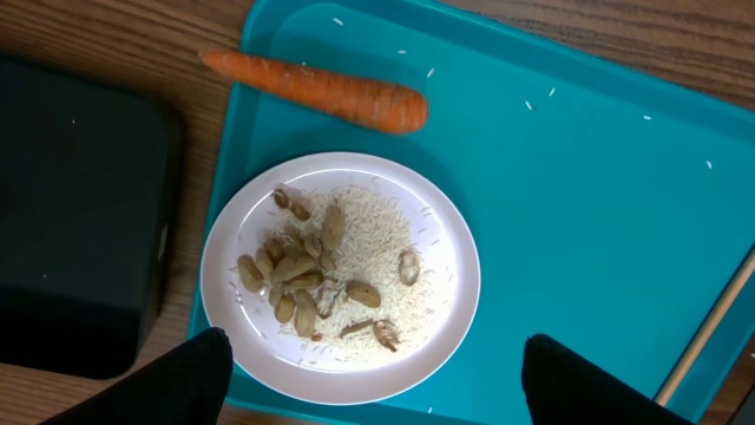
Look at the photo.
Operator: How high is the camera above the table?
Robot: 25.6 cm.
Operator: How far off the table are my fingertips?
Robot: 17.4 cm.
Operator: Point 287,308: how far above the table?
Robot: 1.7 cm.
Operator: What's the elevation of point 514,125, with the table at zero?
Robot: 0.0 cm.
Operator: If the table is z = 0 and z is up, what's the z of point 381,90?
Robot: 2.7 cm.
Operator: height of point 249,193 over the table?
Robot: 1.6 cm.
